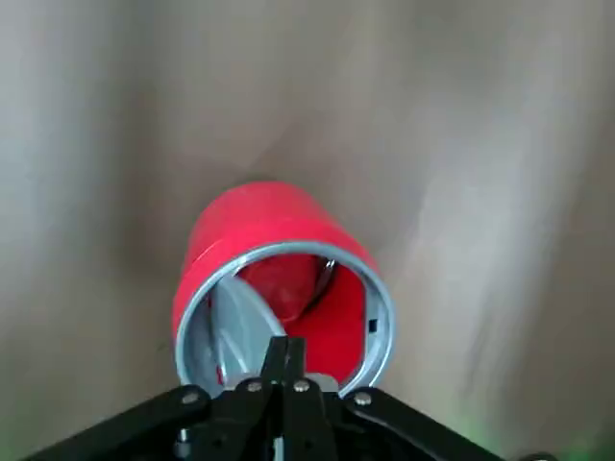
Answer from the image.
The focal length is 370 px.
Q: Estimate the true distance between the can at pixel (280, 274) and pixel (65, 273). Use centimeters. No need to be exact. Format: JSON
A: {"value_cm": 25}
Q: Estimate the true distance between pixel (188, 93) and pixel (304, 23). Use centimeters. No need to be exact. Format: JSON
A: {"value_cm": 15}
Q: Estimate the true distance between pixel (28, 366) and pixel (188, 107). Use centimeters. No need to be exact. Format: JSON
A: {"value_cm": 37}
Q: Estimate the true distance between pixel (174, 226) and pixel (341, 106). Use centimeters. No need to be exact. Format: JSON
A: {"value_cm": 24}
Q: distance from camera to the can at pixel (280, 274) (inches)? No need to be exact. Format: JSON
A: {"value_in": 17}
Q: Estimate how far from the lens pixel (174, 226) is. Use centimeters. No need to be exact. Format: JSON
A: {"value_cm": 44}
